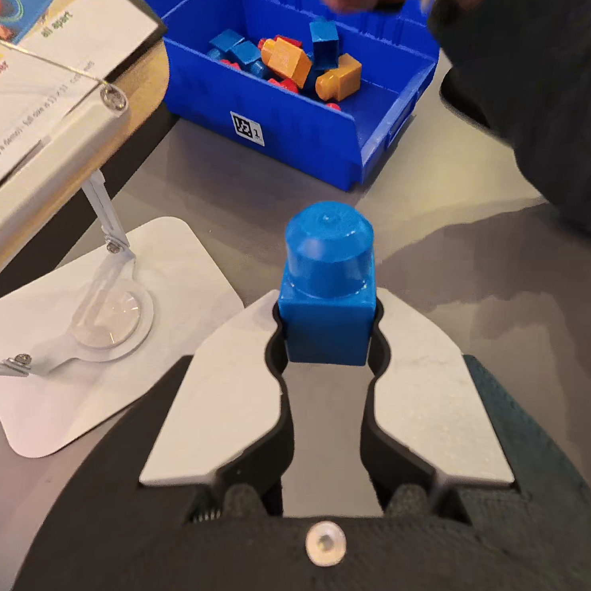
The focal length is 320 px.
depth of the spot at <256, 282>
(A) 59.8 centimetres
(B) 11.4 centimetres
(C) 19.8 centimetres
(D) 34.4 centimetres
D
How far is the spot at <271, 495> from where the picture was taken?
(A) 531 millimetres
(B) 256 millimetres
B
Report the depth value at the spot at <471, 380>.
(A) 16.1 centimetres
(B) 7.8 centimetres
B
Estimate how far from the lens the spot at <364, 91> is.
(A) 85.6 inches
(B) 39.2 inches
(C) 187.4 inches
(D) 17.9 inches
D
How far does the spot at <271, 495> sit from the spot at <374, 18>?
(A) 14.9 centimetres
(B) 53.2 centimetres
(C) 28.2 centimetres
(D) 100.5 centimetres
B
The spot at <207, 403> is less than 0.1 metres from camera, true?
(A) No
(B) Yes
B
